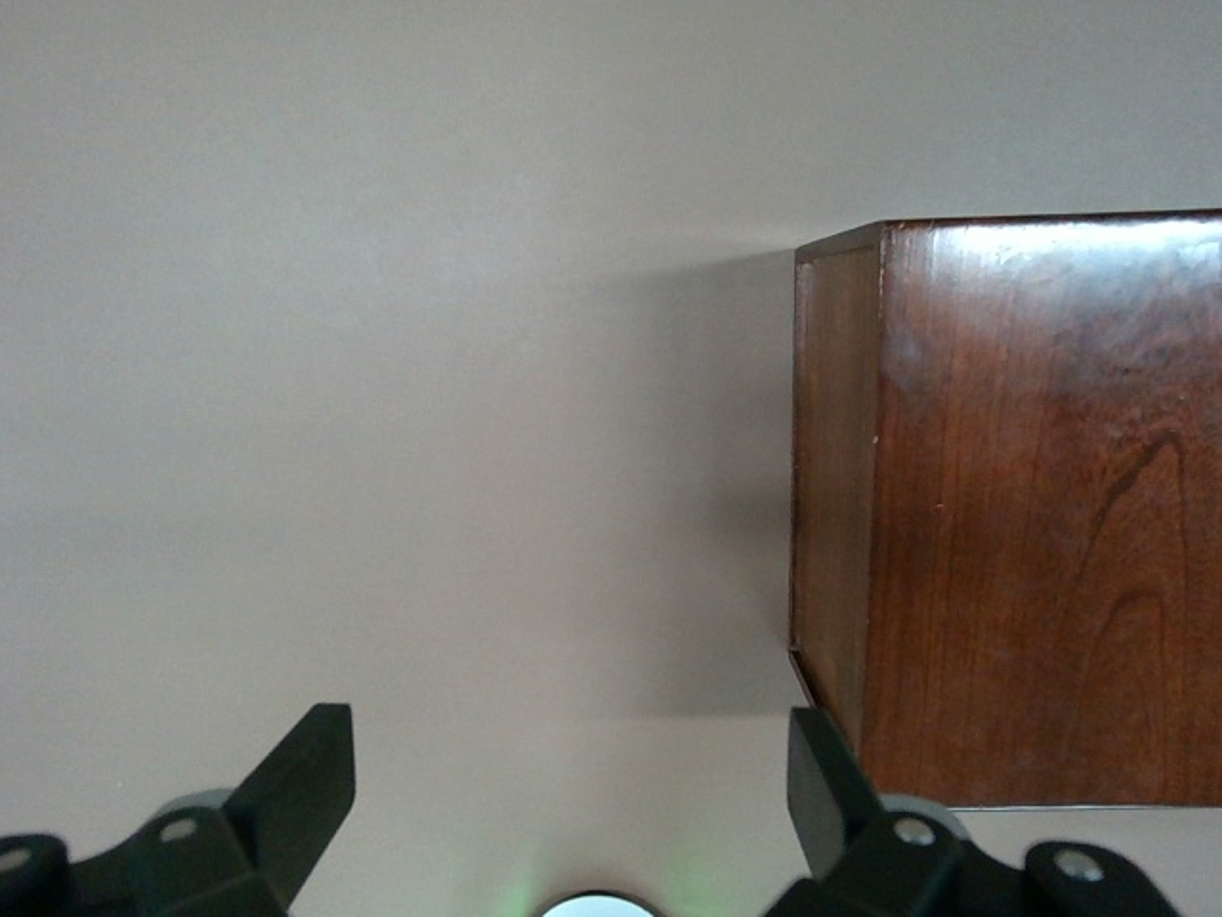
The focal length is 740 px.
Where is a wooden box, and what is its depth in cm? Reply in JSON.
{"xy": [1007, 381], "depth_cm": 38.9}
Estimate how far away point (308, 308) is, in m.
0.601
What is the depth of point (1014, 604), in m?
0.416
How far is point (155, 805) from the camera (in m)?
0.701
